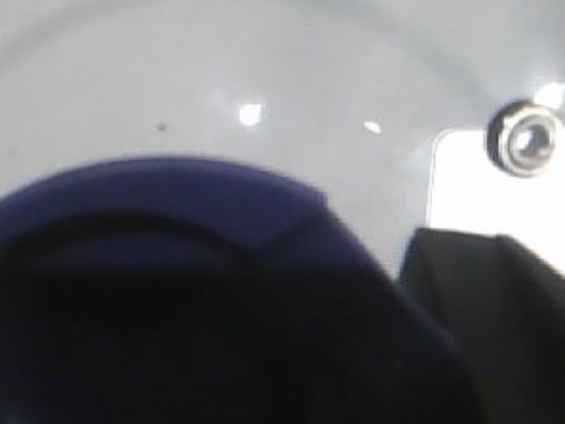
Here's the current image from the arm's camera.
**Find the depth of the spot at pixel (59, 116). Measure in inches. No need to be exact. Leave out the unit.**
9

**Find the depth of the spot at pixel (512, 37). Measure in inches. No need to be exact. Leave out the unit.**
9

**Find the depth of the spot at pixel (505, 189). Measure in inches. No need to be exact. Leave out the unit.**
10

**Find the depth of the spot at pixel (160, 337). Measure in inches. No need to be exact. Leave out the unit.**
4

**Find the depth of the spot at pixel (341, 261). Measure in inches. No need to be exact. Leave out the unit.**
4

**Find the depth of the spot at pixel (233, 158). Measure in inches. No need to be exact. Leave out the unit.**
9

